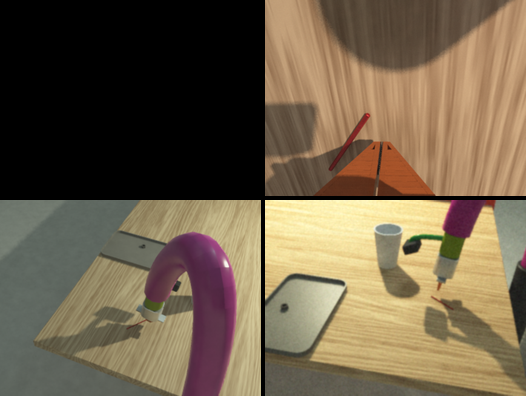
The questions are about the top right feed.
Euclidean distance the surface at 324,62 to the surface at 311,131:
2.5 inches
Distance (the surface at 504,77, the surface at 483,66):
0.6 inches
the surface at 311,131/the surface at 516,61 farther from lens:
the surface at 311,131
camera range to the surface at 273,84:
5.0 inches
the surface at 516,61 → the surface at 273,84 length:
6.6 inches
depth reading for the surface at 409,46:
4.1 inches
